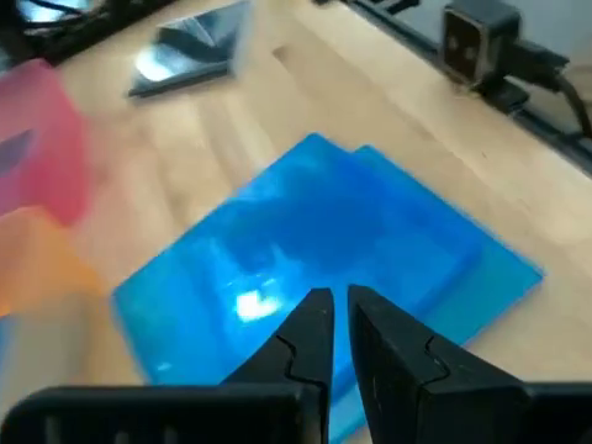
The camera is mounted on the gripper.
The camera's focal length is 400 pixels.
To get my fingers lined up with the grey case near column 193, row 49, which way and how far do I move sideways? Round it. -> It's 0.13 m to the left.
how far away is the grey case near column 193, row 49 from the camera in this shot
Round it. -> I'd say 0.44 m.
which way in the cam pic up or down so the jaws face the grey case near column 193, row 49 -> Up from the camera's view.
